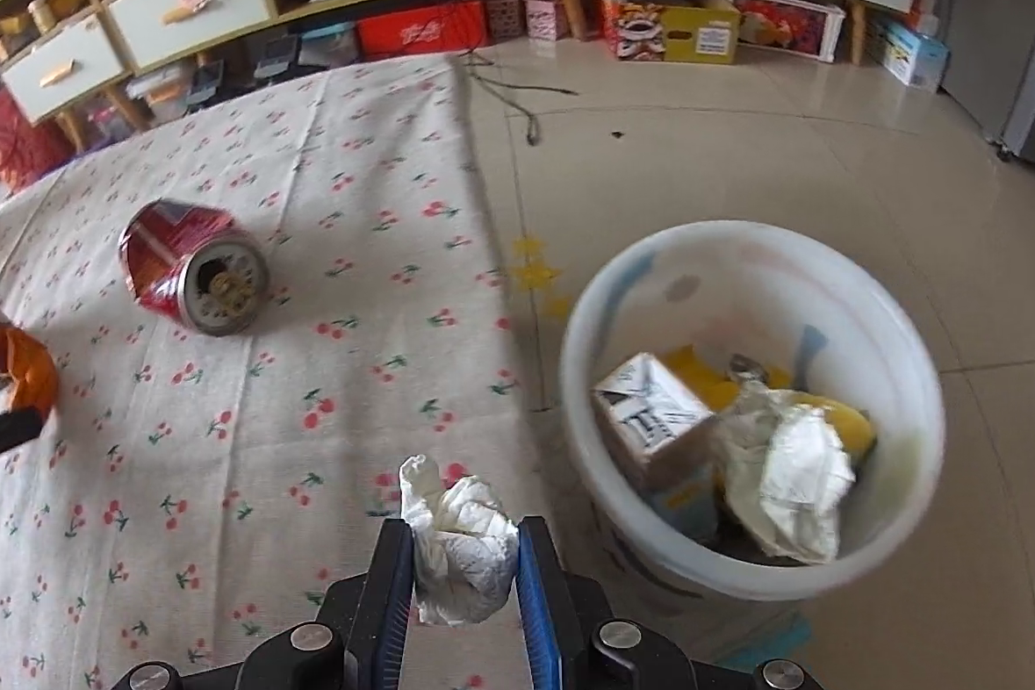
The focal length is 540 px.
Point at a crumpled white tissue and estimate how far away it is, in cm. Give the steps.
Location: (463, 540)
Edge pixels: (452, 484), (475, 624)
Size in pixels = √((475 − 452)² + (624 − 484)²) = 142 px
Actual size ≈ 3.3 cm
Distance = focal length × actual size / size in pixels = 540 × 3.3 / 142 = 12.5 cm
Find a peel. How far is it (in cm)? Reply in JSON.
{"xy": [32, 373], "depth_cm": 22.2}
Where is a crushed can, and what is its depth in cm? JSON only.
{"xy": [195, 281], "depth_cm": 21.1}
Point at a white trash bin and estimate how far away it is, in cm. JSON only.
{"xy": [752, 395], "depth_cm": 22.7}
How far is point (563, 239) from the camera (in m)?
0.679
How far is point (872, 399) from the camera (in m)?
0.235
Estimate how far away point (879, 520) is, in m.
0.187
